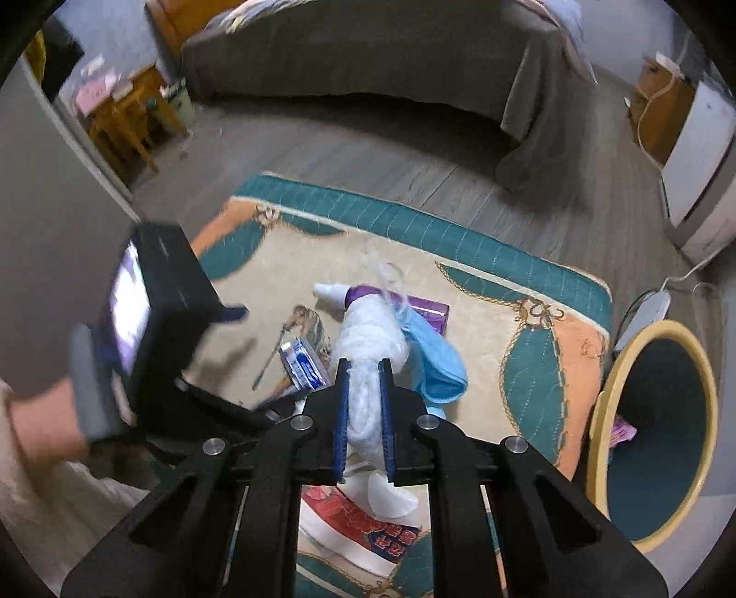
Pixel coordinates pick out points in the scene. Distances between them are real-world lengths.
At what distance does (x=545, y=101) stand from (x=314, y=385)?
670 mm

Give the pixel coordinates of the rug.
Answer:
(529, 368)

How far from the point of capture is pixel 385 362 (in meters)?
0.114

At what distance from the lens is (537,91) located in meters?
0.382

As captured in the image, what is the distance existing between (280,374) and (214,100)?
183.5 cm

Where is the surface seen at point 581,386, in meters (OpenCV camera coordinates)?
(0.198, 0.078, 0.194)

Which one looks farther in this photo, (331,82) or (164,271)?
(331,82)

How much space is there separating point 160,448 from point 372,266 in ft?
0.786

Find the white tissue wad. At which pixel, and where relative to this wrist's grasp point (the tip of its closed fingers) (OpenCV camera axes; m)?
(373, 341), offset (0.003, -0.018, 0.003)

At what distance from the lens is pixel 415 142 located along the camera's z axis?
0.722 metres

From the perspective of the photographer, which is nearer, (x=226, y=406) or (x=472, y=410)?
(x=226, y=406)

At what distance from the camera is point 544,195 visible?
58.8cm

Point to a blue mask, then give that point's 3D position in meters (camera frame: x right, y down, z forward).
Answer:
[435, 364], at (0.043, 0.038, 0.165)

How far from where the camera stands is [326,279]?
0.942 feet

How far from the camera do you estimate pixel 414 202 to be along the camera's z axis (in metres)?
0.619

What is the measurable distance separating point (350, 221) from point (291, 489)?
283 mm

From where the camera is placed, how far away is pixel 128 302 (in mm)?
94

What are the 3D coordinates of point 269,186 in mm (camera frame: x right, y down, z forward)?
(-132, -159, 354)

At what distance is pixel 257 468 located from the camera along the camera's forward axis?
58 millimetres

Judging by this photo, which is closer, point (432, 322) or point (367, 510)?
point (367, 510)

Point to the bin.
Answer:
(598, 414)
